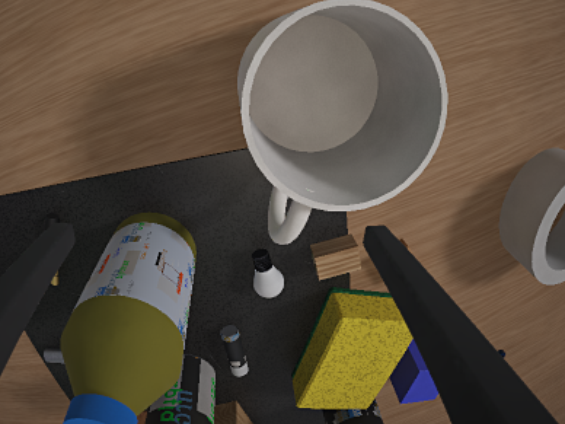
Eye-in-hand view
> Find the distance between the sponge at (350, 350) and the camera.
That's 27.5 cm.
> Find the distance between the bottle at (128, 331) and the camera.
That's 15.3 cm.
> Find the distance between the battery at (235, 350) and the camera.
That's 29.4 cm.
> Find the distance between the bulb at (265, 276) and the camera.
That's 26.0 cm.
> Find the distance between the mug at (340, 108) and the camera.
That's 23.0 cm.
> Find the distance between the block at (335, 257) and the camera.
That's 26.0 cm.
